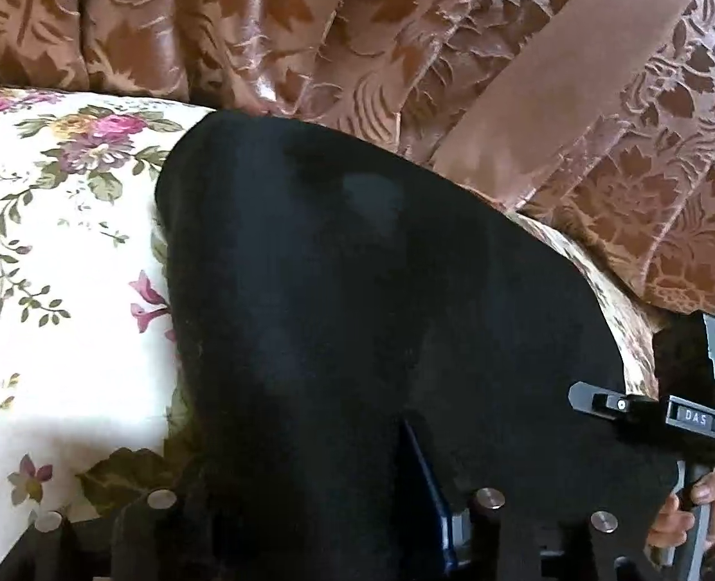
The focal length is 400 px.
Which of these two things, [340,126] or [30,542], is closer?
[30,542]

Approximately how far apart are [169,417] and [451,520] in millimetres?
96

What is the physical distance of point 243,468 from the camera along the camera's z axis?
0.09 metres

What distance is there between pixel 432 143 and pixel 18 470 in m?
0.40

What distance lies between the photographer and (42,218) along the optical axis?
0.13 meters

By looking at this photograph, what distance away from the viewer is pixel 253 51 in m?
0.25

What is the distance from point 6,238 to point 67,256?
0.03 metres

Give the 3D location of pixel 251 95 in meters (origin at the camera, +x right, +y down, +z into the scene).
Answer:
(-0.081, -0.158, 0.280)

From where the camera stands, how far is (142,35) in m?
0.20

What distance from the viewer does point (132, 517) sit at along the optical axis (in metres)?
0.06

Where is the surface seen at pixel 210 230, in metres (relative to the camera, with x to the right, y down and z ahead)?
(-0.048, -0.020, 0.122)

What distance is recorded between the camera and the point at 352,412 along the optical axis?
107 millimetres

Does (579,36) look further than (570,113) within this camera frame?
No

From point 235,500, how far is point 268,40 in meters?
0.29

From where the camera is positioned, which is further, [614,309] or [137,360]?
[614,309]

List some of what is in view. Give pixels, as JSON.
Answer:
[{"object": "black pants", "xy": [378, 321]}]

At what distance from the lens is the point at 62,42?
0.17m

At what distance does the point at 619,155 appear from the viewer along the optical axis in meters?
0.44
